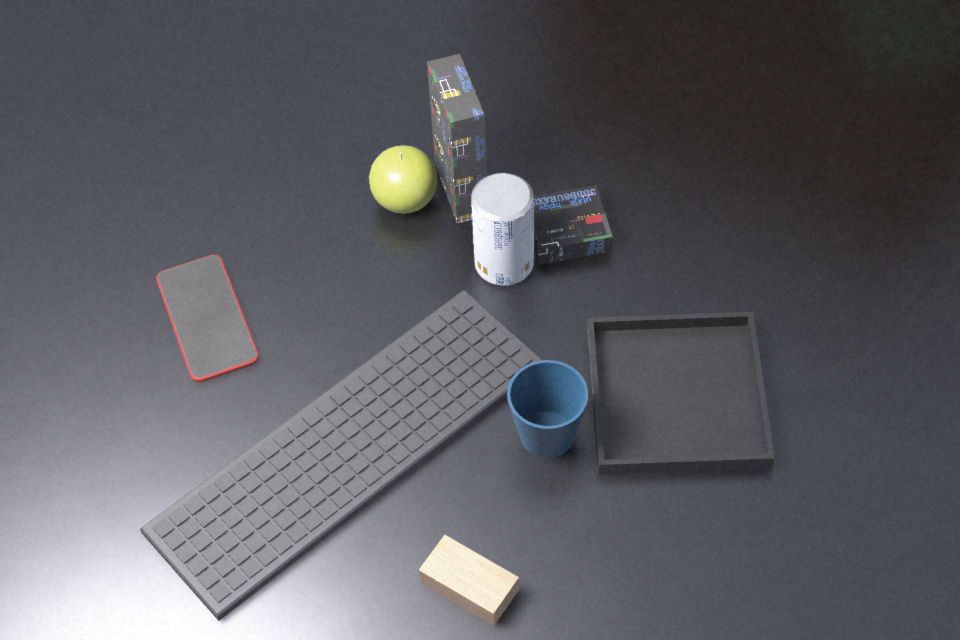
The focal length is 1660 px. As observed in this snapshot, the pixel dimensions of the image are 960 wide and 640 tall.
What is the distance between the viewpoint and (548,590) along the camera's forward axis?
1626 mm

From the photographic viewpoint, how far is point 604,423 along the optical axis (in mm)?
1729

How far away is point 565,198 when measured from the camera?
187.0cm

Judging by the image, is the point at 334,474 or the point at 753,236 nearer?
the point at 334,474

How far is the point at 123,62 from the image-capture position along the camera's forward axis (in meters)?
2.049

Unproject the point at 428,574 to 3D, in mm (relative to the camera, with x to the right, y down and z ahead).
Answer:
(-50, 247, 1610)

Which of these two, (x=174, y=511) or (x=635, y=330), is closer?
(x=174, y=511)

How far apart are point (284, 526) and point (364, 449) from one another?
0.385 ft

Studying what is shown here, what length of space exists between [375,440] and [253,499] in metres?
0.138

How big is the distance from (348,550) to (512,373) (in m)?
0.258

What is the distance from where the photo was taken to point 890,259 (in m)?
1.843

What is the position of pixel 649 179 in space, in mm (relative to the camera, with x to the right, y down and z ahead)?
(196, -162, 1918)

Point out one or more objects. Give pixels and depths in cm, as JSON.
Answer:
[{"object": "keyboard", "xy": [338, 454], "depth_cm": 170.2}, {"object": "box", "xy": [570, 225], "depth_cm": 184.7}]

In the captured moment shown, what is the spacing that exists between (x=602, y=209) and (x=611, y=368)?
0.648 ft

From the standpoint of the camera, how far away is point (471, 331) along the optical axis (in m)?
1.784

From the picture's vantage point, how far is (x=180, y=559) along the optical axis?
1.639 metres

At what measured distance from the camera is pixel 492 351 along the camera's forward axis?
1772 millimetres

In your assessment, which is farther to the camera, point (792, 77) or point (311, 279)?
point (792, 77)
